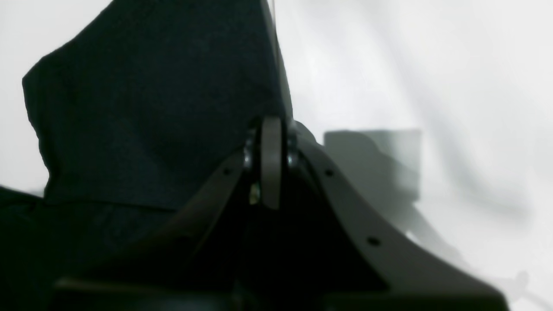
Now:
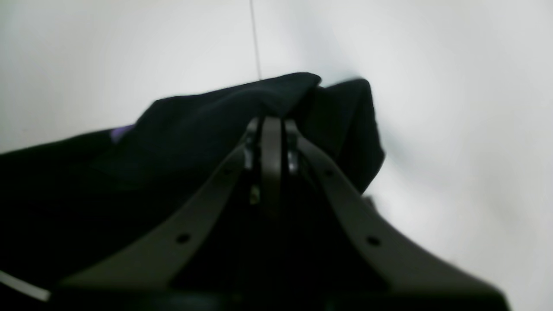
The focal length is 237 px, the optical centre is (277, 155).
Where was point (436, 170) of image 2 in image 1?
out of view
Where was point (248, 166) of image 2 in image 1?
on the gripper
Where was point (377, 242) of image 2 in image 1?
on the gripper
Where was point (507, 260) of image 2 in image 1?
out of view
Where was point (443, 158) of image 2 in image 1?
out of view
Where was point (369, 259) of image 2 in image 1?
on the gripper
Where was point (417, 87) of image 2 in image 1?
out of view
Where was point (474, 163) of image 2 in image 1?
out of view
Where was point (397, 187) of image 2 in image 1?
out of view
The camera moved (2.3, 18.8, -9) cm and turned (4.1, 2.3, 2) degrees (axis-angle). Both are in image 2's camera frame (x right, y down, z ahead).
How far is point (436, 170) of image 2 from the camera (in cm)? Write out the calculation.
Match in image 1: out of view, so can't triangulate
Depth ≈ 18.3 cm
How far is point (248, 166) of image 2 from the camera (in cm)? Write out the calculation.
Match in image 1: it moves with the camera, so can't triangulate
Depth ≈ 9.2 cm
